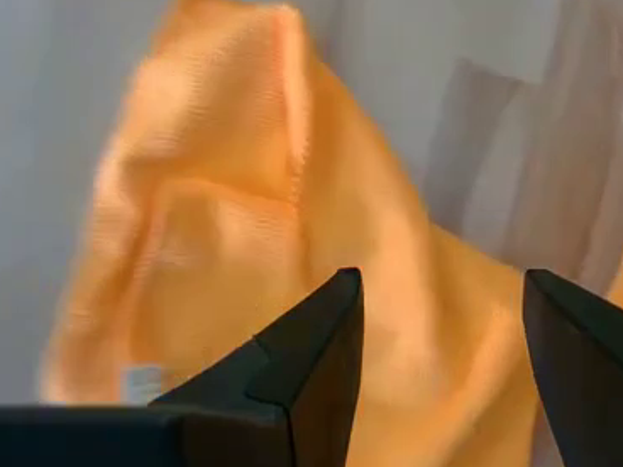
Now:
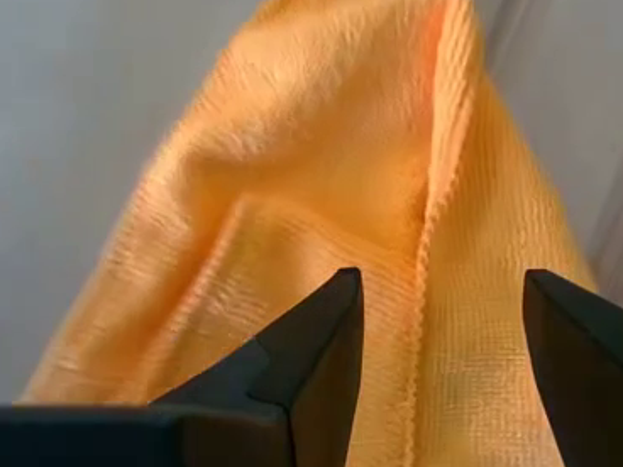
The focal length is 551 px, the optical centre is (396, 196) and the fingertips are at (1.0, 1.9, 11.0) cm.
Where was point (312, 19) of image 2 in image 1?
[192, 51]
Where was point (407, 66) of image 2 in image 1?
[263, 68]
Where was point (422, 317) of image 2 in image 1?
[304, 239]
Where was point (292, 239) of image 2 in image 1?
[206, 204]
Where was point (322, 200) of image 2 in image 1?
[221, 173]
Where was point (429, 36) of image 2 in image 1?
[273, 45]
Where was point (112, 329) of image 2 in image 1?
[99, 285]
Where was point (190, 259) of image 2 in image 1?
[139, 230]
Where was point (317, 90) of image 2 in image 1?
[203, 98]
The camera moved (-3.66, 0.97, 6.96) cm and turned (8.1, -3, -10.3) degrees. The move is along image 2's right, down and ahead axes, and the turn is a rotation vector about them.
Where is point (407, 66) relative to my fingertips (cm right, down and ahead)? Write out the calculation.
Same point in image 1: (263, 68)
Lens distortion: small
With the camera's turn undone = (263, 68) rotated by (-8.1, 3, 10.3) degrees = (313, 130)
Parallax in x = 313 − 407 = -94 px
Pixels from centre = 313 − 396 = -83 px
Depth = (focal length × move right − pixels from centre × move ahead) / parallax = (551 × (-3.66) − (-83) × 6.96) / (-94) = (-2016.66 − (-577.68)) / (-94) = -1438.98 / (-94) = 15.3 cm
Right of the camera = (x − centre x) × depth / focal length = (407 − 396) × 15.3 / 551 = 0.3 cm
Down from the camera = (y − centre y) × depth / focal length = (66 − 196) × 15.3 / 551 = -3.6 cm
Offset = (right, down, depth) − fingertips = (0.3, -3.6, 15.3) − (1.0, 1.9, 11.0) = (-0.7, -5.5, 4.3) cm
Would closing now pinch that exact spot? no
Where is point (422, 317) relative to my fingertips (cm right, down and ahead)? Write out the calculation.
Same point in image 1: (304, 239)
Lens distortion: small
With the camera's turn undone = (304, 239) rotated by (-8.1, 3, 10.3) degrees = (319, 303)
Parallax in x = 319 − 422 = -103 px
Pixels from centre = 319 − 396 = -77 px
Depth = (focal length × move right − pixels from centre × move ahead) / parallax = (551 × (-3.66) − (-77) × 6.96) / (-103) = (-2016.66 − (-535.92)) / (-103) = -1480.74 / (-103) = 14.4 cm
Right of the camera = (x − centre x) × depth / focal length = (422 − 396) × 14.4 / 551 = 0.7 cm
Down from the camera = (y − centre y) × depth / focal length = (317 − 196) × 14.4 / 551 = 3.2 cm
Offset = (right, down, depth) − fingertips = (0.7, 3.2, 14.4) − (1.0, 1.9, 11.0) = (-0.3, 1.3, 3.4) cm
Would closing now pinch that exact spot? no
